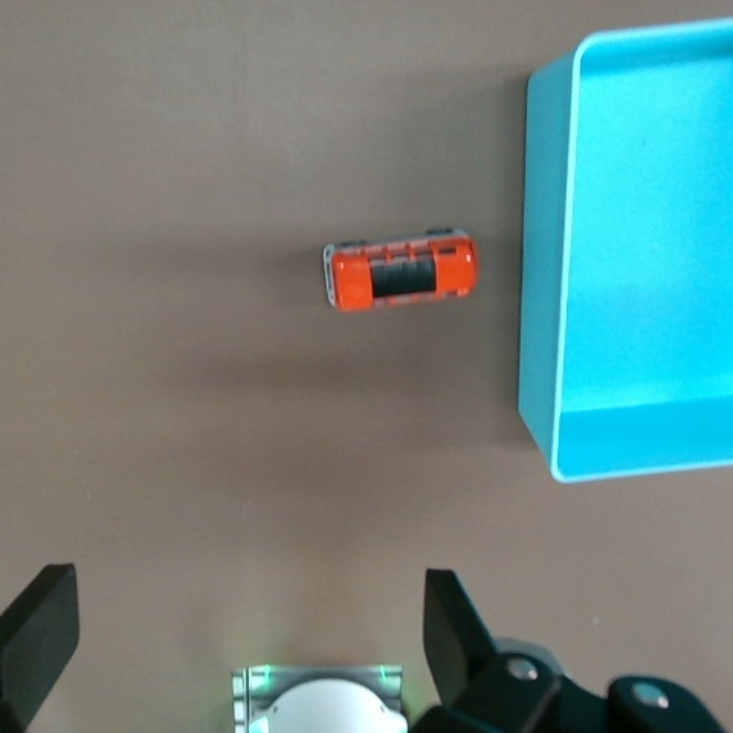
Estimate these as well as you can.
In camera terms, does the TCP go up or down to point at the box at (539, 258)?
up
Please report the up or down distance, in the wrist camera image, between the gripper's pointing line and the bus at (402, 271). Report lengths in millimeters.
100 mm up
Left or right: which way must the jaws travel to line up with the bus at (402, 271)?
right
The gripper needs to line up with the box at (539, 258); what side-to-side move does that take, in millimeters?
195 mm right
